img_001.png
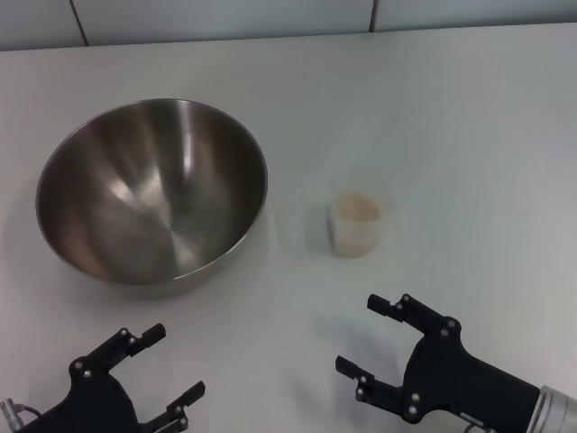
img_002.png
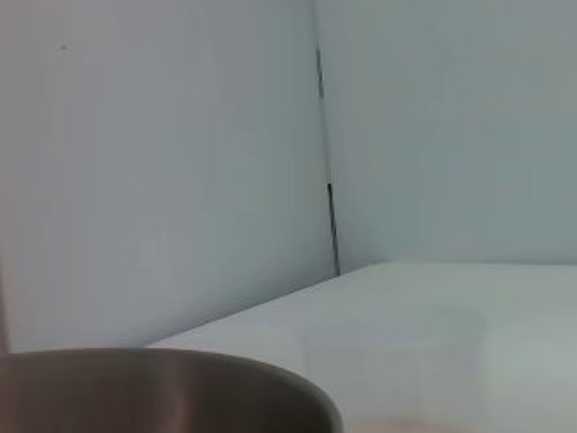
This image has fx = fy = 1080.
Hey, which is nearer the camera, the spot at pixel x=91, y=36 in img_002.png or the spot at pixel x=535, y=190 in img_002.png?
the spot at pixel x=91, y=36 in img_002.png
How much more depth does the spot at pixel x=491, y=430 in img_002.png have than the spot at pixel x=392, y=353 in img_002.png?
approximately 13.9 cm
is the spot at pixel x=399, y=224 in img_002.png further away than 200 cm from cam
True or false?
false
